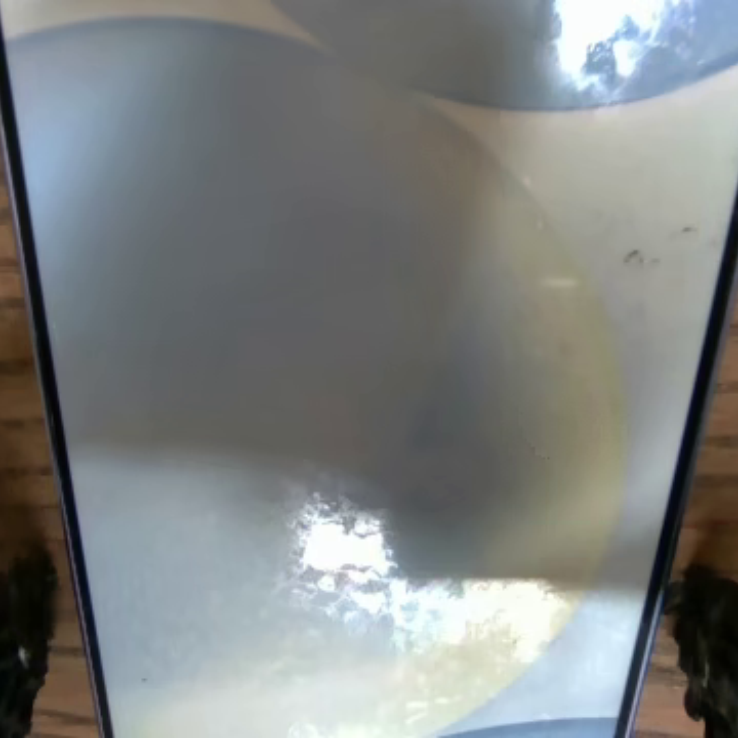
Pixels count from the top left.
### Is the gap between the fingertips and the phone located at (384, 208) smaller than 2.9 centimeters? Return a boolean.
False

